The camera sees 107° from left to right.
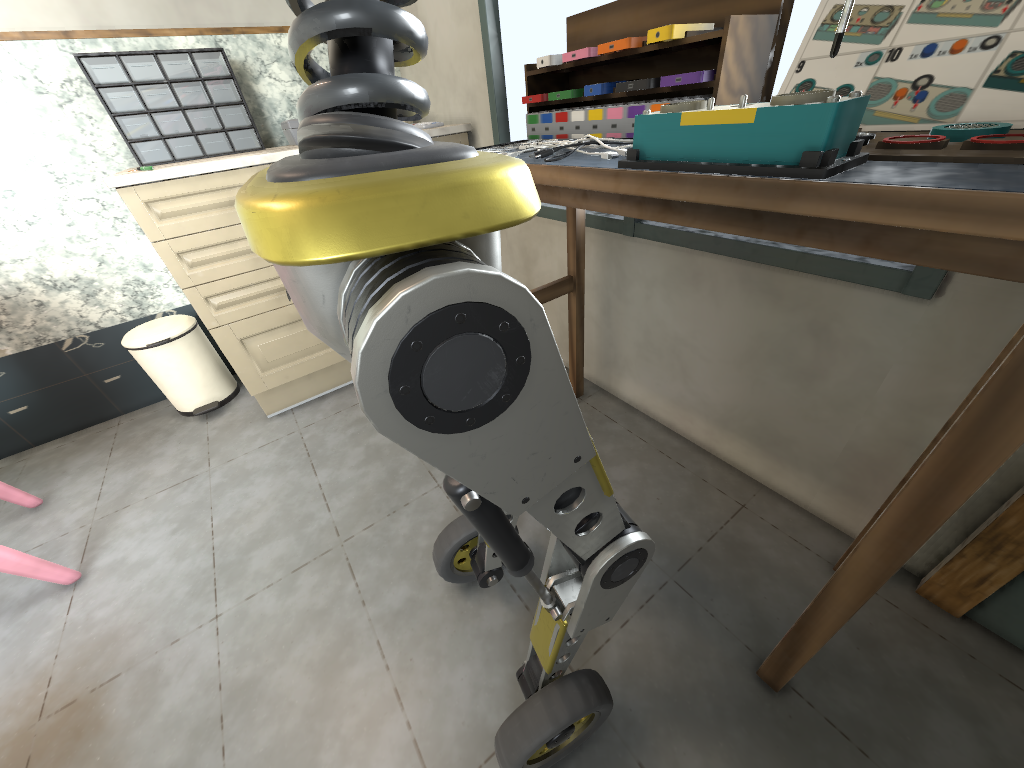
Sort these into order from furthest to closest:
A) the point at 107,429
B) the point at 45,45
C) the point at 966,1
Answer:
1. the point at 107,429
2. the point at 45,45
3. the point at 966,1

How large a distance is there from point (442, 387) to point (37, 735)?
1.32m

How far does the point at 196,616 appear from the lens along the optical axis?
945mm

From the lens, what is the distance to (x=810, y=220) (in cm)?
38.0

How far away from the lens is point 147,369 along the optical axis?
150.0cm

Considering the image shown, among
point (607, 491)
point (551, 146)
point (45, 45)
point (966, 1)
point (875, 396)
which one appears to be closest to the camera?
point (607, 491)

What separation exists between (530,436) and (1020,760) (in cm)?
106.0

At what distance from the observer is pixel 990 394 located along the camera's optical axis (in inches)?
12.66

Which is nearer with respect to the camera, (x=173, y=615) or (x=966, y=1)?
(x=966, y=1)

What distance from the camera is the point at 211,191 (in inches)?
44.61

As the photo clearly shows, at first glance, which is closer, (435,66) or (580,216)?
(580,216)

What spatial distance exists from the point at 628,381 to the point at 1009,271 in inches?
42.15

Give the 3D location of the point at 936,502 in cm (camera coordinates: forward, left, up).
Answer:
(38.5, -43.1, -12.0)

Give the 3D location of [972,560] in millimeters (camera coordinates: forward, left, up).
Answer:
(716, -870, -333)

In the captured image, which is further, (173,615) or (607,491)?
(173,615)

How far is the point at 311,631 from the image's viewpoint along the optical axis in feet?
2.92

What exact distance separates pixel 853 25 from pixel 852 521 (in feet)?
3.21

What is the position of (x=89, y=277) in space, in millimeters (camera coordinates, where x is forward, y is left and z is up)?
(1461, 1629, 411)

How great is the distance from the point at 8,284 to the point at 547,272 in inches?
76.47

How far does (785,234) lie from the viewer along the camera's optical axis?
0.40m

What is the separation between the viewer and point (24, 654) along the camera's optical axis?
915 millimetres

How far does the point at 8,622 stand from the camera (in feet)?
3.23

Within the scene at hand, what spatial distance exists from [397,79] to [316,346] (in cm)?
144.8
